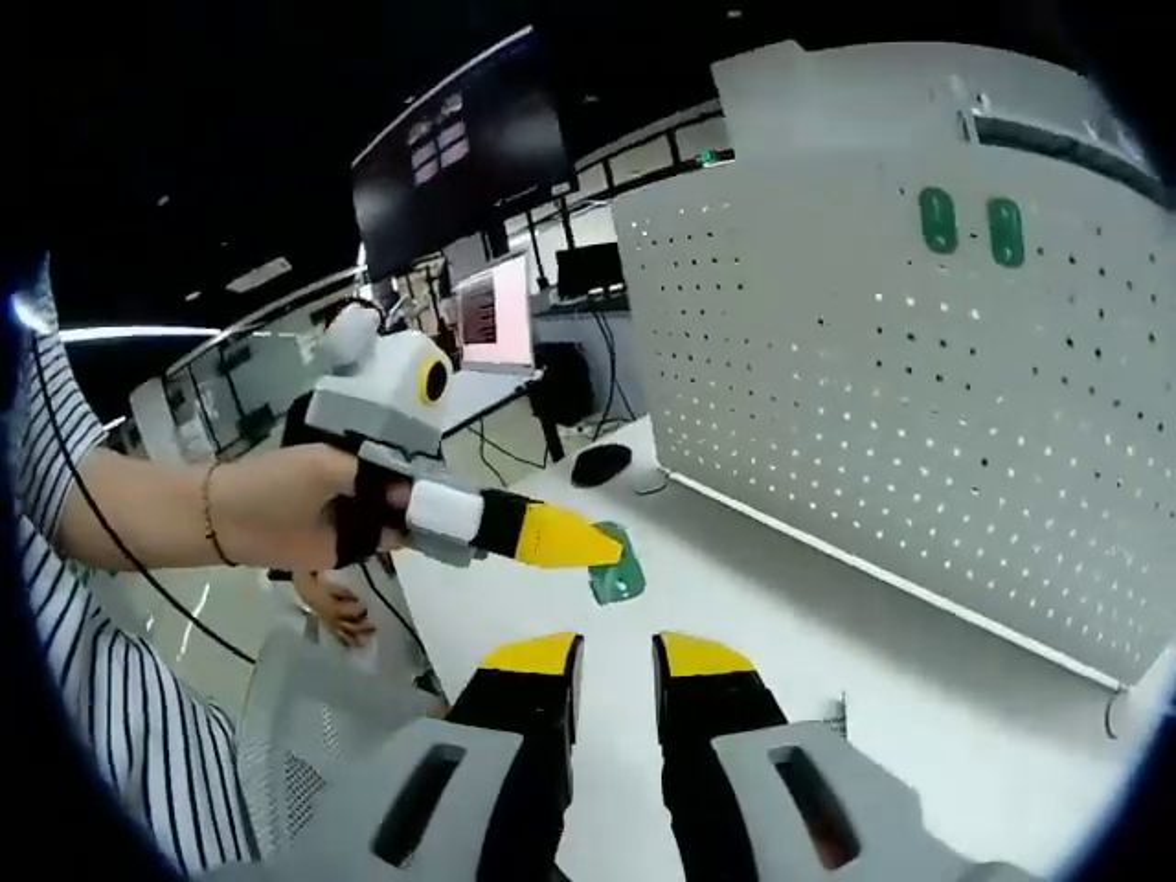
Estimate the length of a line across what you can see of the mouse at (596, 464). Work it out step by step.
Real size ≈ 8.1 cm
Opposite edges: (576, 464), (629, 464)
Apparent size = 629 - 576 = 53 px
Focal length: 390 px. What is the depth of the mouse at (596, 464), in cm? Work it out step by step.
Distance = focal length × real size / apparent size = 390 × 8.1 / 53 = 59.6 cm
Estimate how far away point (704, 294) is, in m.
0.35
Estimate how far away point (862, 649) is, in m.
0.24
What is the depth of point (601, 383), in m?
2.61
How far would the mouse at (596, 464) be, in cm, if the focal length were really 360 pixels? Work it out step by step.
Distance = focal length × real size / apparent size = 360 × 8.1 / 53 = 55.0 cm
